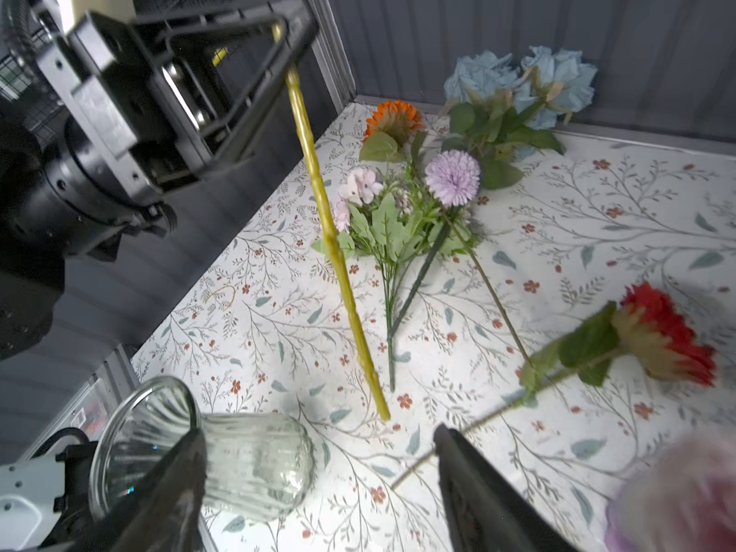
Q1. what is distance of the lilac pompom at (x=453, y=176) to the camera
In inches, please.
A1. 14.5

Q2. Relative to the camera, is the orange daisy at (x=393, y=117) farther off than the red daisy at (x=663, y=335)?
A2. yes

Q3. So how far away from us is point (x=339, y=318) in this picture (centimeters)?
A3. 46.1

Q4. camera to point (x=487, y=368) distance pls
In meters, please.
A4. 0.378

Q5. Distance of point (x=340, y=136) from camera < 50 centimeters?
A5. no

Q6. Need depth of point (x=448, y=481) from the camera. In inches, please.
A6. 3.8

